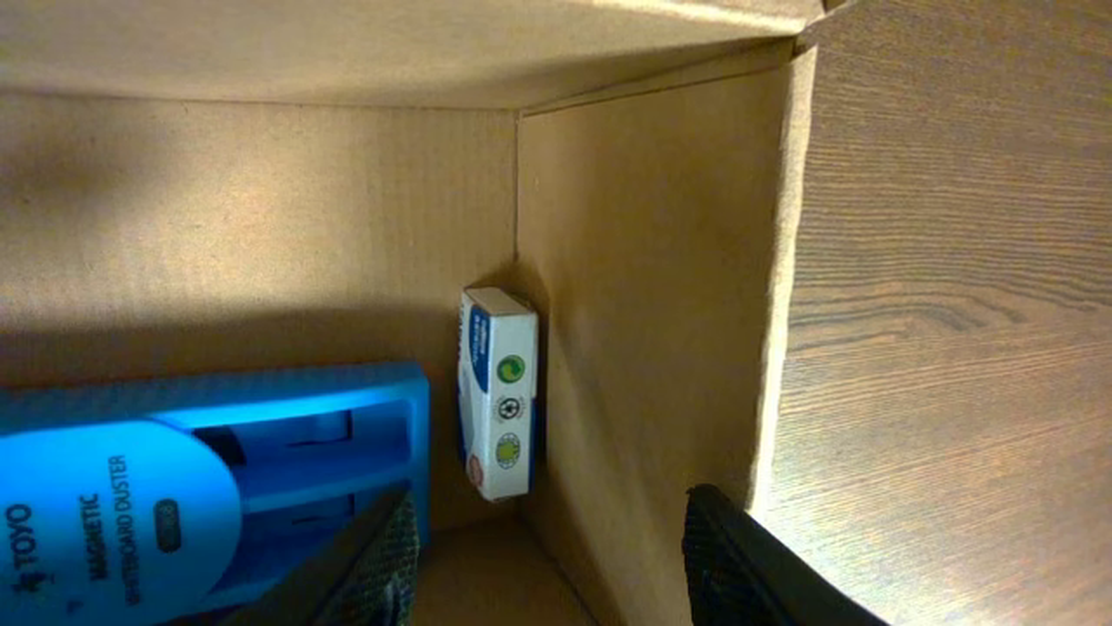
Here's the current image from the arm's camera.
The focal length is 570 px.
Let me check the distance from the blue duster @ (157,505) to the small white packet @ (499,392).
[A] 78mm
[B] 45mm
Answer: [A]
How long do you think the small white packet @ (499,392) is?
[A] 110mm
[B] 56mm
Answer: [B]
